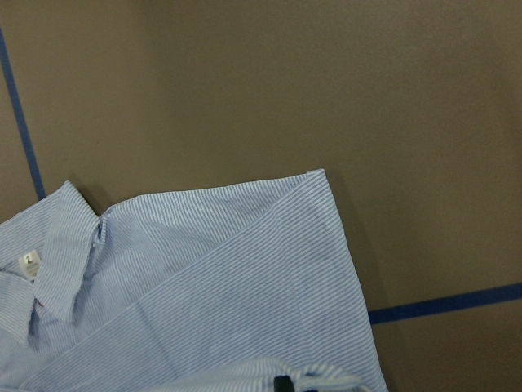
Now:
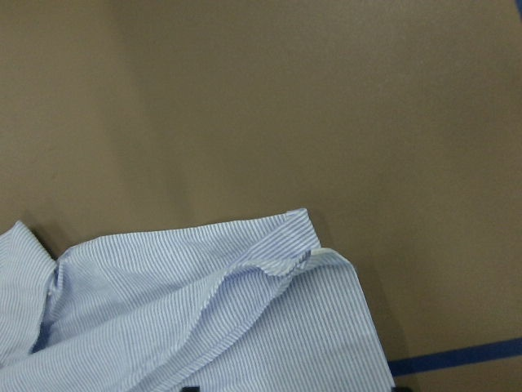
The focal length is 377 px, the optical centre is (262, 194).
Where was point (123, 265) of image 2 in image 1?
[159, 220]
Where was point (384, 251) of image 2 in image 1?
[394, 207]
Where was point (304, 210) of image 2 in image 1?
[322, 170]
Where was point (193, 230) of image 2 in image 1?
[223, 189]
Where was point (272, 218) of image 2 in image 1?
[294, 177]
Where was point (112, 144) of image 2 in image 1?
[150, 112]
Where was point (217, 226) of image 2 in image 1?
[244, 185]
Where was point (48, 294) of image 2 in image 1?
[92, 246]
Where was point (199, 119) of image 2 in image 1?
[229, 89]
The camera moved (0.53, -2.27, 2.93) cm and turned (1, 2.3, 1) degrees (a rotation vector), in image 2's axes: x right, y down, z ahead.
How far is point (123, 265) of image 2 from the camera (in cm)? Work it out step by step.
Same point in image 1: (159, 220)
Lens distortion: small
Corrected for the turn = (159, 220) rotated by (-1, -2.3, -1) degrees = (143, 229)
Disparity in y = 229 - 265 = -36 px
Pixels from centre = 229 - 194 = 35 px
Depth = (focal length * move down - pixels from centre * move ahead) / disparity = (377 * (-2.27) - 35 * 2.93) / (-36) = (-855.79 - 102.55) / (-36) = -958.34 / (-36) = 26.6 cm
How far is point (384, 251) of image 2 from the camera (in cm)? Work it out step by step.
Same point in image 1: (394, 207)
Lens distortion: small
Corrected for the turn = (394, 207) rotated by (-1, -2.3, -1) degrees = (378, 211)
Disparity in y = 211 - 251 = -40 px
Pixels from centre = 211 - 194 = 17 px
Depth = (focal length * move down - pixels from centre * move ahead) / disparity = (377 * (-2.27) - 17 * 2.93) / (-40) = (-855.79 - 49.81) / (-40) = -905.6 / (-40) = 22.6 cm
